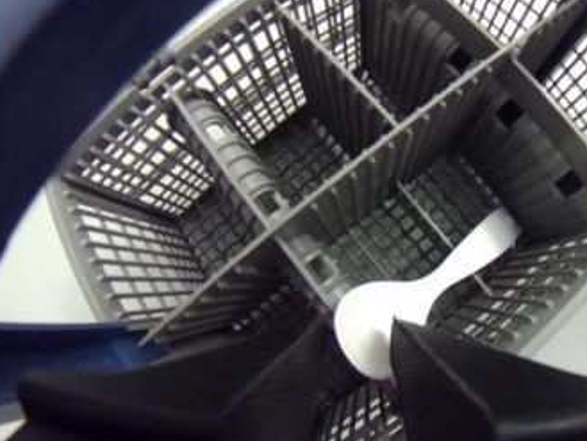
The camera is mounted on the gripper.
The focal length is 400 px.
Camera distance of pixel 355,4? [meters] 0.165 meters.
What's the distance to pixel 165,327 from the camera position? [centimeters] Its depth is about 11.7 centimeters.
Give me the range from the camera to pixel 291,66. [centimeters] Roughly 18.2 centimeters from the viewpoint.
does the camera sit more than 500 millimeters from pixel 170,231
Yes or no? no
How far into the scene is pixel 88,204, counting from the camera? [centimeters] It's 14.7 centimeters away.
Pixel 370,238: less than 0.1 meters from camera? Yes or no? no
